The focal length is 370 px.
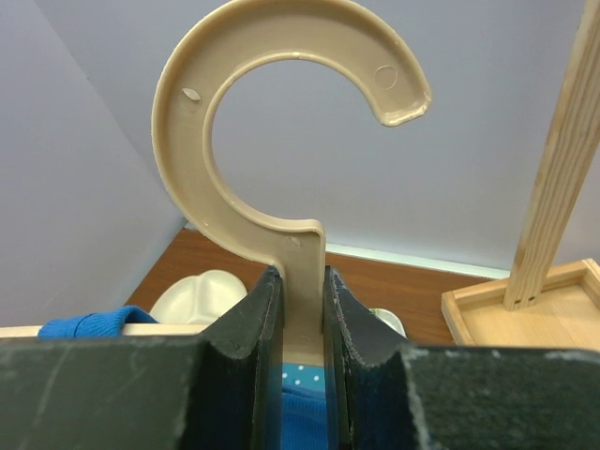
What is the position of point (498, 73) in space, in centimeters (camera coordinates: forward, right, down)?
(43.7, 22.8, -18.8)

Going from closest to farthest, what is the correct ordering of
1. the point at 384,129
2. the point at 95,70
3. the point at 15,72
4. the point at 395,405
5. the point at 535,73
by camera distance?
the point at 395,405, the point at 535,73, the point at 384,129, the point at 15,72, the point at 95,70

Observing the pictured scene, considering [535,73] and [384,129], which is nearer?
[535,73]

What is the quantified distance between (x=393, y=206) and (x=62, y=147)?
24.76 inches

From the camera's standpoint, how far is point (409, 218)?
0.67m

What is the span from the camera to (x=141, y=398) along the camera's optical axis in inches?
1.20

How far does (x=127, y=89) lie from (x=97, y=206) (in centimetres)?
25.2

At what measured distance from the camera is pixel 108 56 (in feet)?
2.15

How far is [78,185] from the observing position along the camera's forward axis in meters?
0.73

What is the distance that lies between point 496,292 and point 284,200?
427 millimetres

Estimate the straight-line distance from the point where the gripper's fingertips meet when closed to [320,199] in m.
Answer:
0.58

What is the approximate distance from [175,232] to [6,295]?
15.26 inches

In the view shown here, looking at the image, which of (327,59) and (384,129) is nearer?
(327,59)

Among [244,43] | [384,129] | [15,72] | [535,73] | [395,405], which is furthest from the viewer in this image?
[15,72]

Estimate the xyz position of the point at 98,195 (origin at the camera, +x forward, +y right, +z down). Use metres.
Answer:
(0.771, -0.440, -0.074)

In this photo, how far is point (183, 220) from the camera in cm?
99.1

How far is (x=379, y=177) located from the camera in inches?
24.72

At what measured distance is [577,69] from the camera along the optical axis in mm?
313

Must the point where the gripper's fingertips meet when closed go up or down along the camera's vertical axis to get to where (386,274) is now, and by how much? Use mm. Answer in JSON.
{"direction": "down", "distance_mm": 65}

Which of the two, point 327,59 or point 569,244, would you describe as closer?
point 327,59

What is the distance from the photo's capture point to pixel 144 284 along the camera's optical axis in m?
0.85

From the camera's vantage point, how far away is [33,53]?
2.055 ft

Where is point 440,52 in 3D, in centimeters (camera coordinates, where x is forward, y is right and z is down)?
(44.5, 16.2, -21.6)

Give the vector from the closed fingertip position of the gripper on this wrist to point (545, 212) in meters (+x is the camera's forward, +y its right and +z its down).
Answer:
(0.285, 0.284, -0.040)

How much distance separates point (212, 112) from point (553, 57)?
454 mm

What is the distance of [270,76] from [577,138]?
1.335 ft

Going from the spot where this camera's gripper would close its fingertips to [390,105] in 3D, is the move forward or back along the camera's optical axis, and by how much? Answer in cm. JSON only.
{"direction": "back", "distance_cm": 4.6}
